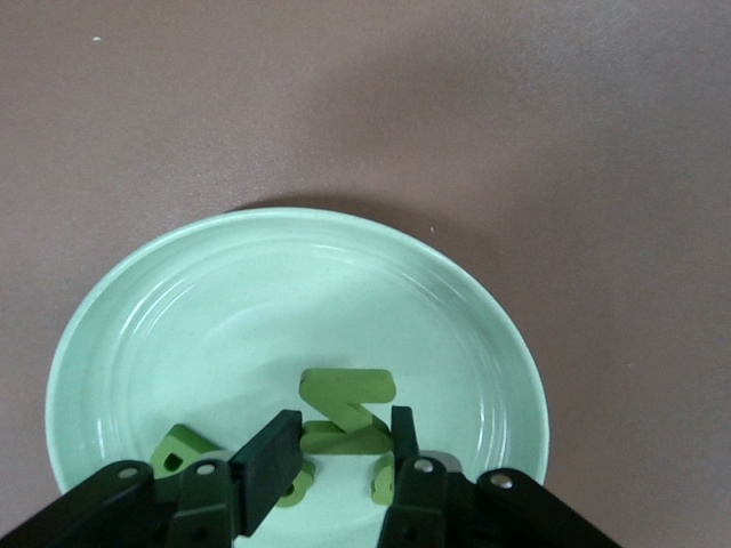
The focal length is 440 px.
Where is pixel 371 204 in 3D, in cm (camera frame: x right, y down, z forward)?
(0.1, -2.9, 17.7)

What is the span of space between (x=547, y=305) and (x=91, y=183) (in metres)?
0.19

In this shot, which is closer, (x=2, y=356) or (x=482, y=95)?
(x=482, y=95)

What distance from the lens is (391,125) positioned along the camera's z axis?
169mm

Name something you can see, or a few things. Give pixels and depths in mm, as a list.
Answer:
- green plate (284, 296): 183 mm

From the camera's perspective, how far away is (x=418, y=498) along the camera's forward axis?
0.10m

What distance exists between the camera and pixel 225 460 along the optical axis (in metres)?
0.12

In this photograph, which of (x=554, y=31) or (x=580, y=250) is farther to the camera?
(x=580, y=250)

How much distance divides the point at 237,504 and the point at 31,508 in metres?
0.20

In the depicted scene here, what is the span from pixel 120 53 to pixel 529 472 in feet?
0.75

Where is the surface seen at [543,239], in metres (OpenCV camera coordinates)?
(0.071, -0.016, 0.180)

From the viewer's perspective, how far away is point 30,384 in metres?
0.20

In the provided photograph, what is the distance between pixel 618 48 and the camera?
16.2 cm

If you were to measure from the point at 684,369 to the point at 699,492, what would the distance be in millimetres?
68

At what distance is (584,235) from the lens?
0.589ft

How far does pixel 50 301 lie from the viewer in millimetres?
190

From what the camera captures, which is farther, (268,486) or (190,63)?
(190,63)

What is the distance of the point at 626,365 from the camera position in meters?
0.19
